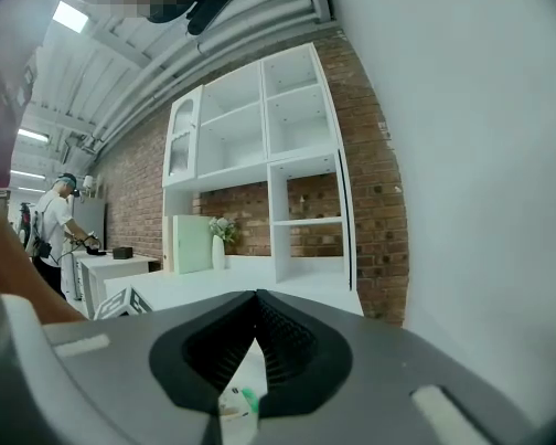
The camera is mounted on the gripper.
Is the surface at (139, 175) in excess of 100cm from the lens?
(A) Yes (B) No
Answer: (A)
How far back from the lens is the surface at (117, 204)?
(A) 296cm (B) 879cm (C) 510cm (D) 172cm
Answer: (D)
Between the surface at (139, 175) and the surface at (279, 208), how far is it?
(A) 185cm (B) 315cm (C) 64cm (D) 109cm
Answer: (A)
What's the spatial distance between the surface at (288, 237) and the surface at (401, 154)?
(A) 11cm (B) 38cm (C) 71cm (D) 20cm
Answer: (C)
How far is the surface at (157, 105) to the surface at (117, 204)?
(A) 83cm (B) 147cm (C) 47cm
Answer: (B)
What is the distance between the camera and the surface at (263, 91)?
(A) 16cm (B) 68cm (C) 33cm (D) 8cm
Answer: (B)
